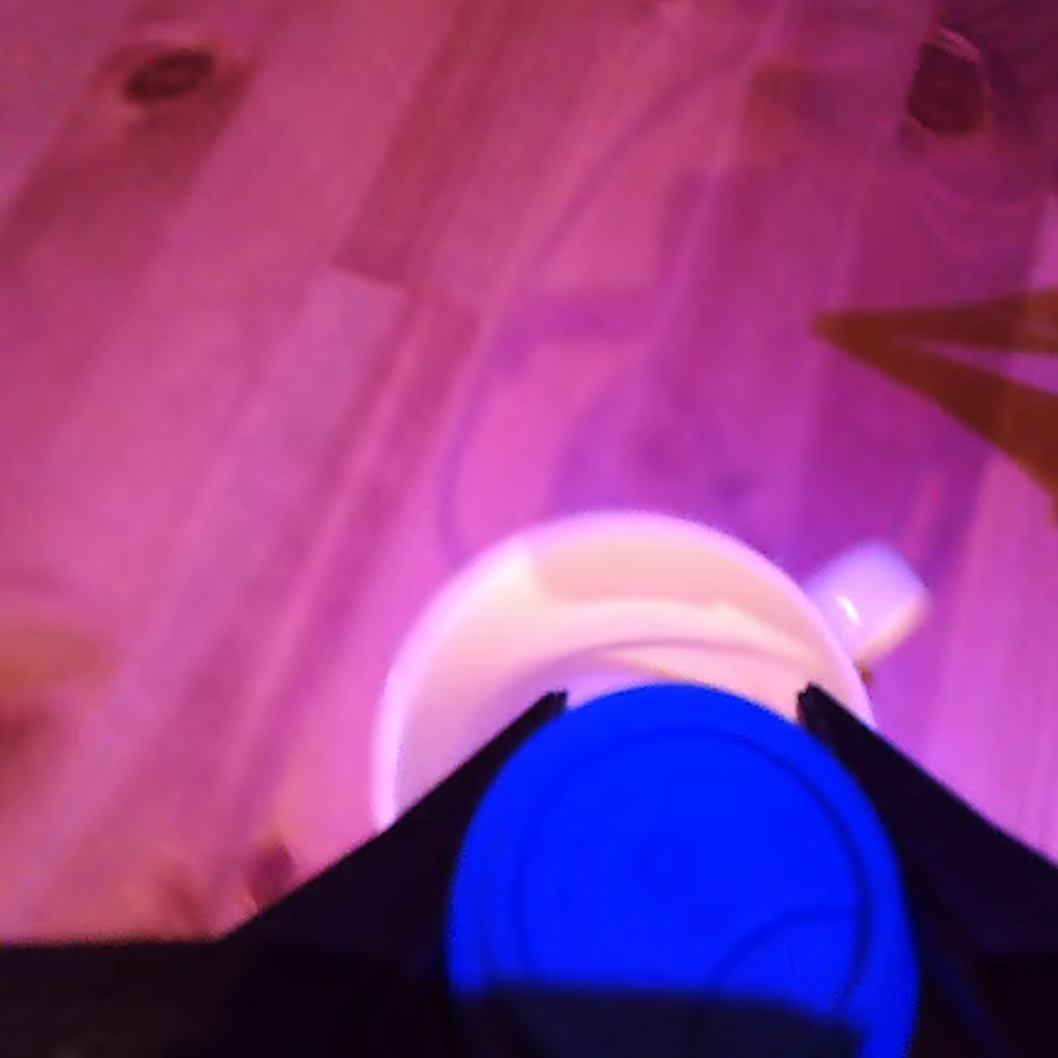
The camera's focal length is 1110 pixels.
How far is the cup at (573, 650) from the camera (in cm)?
19.9
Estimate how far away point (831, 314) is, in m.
0.30
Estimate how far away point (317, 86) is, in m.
0.33
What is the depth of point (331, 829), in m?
0.25
